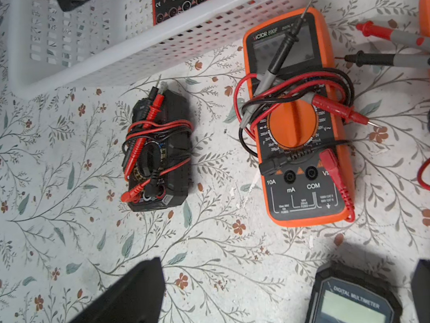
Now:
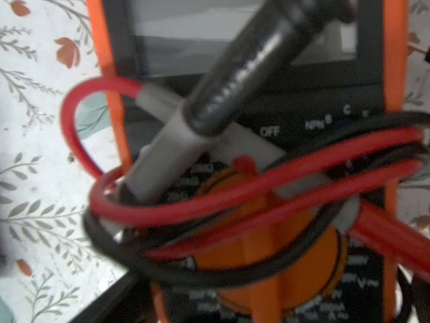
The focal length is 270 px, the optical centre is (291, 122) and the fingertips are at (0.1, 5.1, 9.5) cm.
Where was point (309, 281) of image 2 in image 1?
[307, 131]
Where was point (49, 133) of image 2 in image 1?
[218, 122]
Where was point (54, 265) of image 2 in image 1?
[212, 184]
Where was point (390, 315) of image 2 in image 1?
[334, 138]
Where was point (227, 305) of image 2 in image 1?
[281, 147]
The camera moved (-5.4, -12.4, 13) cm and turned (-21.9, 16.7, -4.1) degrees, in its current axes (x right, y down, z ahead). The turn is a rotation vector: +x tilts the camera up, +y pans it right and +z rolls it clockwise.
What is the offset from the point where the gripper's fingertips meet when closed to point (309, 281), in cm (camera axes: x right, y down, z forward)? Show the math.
In image 1: (307, 131)
Lens distortion: small
Corrected for the turn = (307, 131) rotated by (21.9, -16.7, 4.1) degrees = (228, 20)
Parallax in y = 20 - 281 = -261 px
Pixels from centre = 20 - 122 = -102 px
Depth = (focal length * move down - pixels from centre * move ahead) / parallax = (270 * (-12.4) - (-102) * 13) / (-261) = (-3348 - (-1326)) / (-261) = -2022 / (-261) = 7.7 cm
Right of the camera: about 0.5 cm
Down from the camera: about 4.3 cm
Offset = (right, down, depth) - fingertips = (0.5, 4.3, 7.7) - (0.1, 5.1, 9.5) = (0.4, -0.8, -1.8) cm
Between the fingers? maybe
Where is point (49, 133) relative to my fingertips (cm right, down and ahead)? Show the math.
In image 1: (218, 122)
Lens distortion: small
Corrected for the turn = (218, 122) rotated by (21.9, -16.7, 4.1) degrees = (115, -6)
Parallax in y = -6 - 133 = -139 px
Pixels from centre = -6 - 122 = -128 px
Depth = (focal length * move down - pixels from centre * move ahead) / parallax = (270 * (-12.4) - (-128) * 13) / (-139) = (-3348 - (-1664)) / (-139) = -1684 / (-139) = 12.1 cm
Right of the camera = (x - centre x) * depth / focal length = (49 - 291) * 12.1 / 270 = -10.8 cm
Down from the camera = (y - centre y) * depth / focal length = (133 - 122) * 12.1 / 270 = 0.5 cm
Offset = (right, down, depth) - fingertips = (-10.8, 0.5, 12.1) - (0.1, 5.1, 9.5) = (-10.9, -4.6, 2.6) cm
Between the fingers? no
